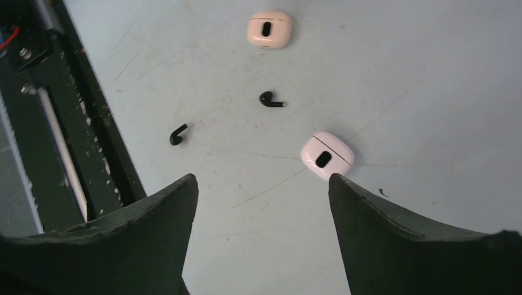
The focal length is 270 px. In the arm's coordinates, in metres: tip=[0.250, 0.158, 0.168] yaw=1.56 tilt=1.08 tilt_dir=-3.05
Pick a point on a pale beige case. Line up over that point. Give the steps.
Pale beige case: pixel (274, 41)
Where the gripper would land: (288, 188)
Gap right in the image ≈ -0.011 m
Gap up in the image ≈ 0.173 m
Image right, in the arm's axes = (cos(yaw), sin(yaw)) = (cos(1.56), sin(1.56)) = (0.011, 1.000)
Image up, in the arm's axes = (-sin(yaw), cos(yaw)) = (-1.000, 0.011)
Move = gap right × image right + gap up × image up = -0.011 × (0.011, 1.000) + 0.173 × (-1.000, 0.011) = (-0.173, -0.009) m
Goal = tip + move = (0.250, 0.158) + (-0.173, -0.009) = (0.077, 0.149) m
Length of the move = √((-0.173)² + (-0.009)²) = 0.173 m
Lined up before the move (within 0.02 m)? 0.173 ≥ 0.02, so no
